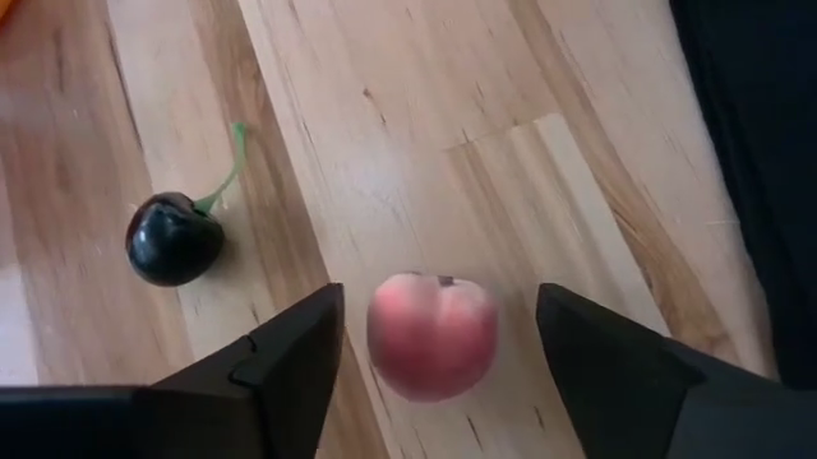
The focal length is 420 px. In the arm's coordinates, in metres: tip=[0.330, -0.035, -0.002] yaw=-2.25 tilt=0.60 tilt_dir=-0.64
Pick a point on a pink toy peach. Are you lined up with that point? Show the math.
Pink toy peach: pixel (432, 334)
Going straight down, the gripper lands at: (449, 304)
Offset right in the image ≈ -0.005 m
Offset up in the image ≈ -0.008 m
Image right, in the arm's axes = (cos(yaw), sin(yaw)) = (cos(-2.25), sin(-2.25)) = (-0.628, -0.778)
Image up, in the arm's axes = (-sin(yaw), cos(yaw)) = (0.778, -0.628)
Move = offset right × image right + offset up × image up = -0.005 × (-0.628, -0.778) + (-0.008) × (0.778, -0.628) = (-0.003, 0.009) m
New position = tip + move = (0.330, -0.035) + (-0.003, 0.009) = (0.327, -0.026) m
Distance to move = √((-0.003)² + 0.009²) = 0.009 m
Lined up (within 0.02 m)? 0.009 < 0.02, so yes
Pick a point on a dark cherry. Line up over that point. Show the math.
Dark cherry: pixel (172, 240)
Going straight down, the gripper lands at: (449, 304)
Offset right in the image ≈ -0.072 m
Offset up in the image ≈ 0.015 m
Image right, in the arm's axes = (cos(yaw), sin(yaw)) = (cos(-2.25), sin(-2.25)) = (-0.628, -0.778)
Image up, in the arm's axes = (-sin(yaw), cos(yaw)) = (0.778, -0.628)
Move = offset right × image right + offset up × image up = -0.072 × (-0.628, -0.778) + 0.015 × (0.778, -0.628) = (0.057, 0.047) m
New position = tip + move = (0.330, -0.035) + (0.057, 0.047) = (0.387, 0.012) m
Distance to move = √(0.057² + 0.047²) = 0.074 m
Lined up to begin with (within 0.02 m)? 0.074 ≥ 0.02, so no
